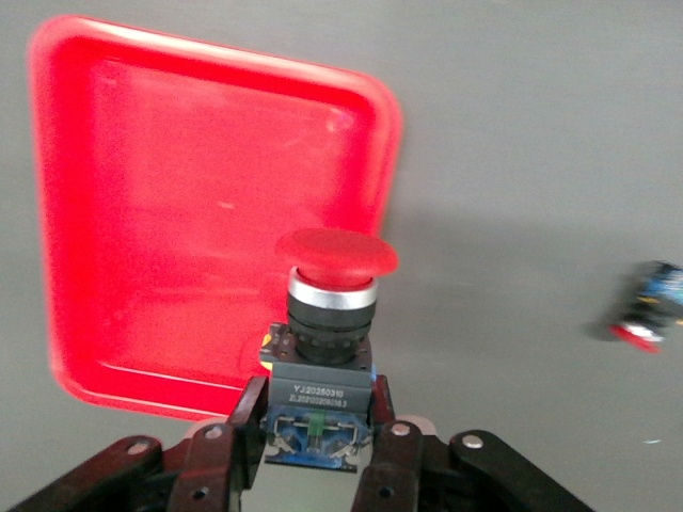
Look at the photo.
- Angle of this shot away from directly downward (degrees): 20
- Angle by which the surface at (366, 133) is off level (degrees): 47
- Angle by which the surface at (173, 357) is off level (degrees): 1
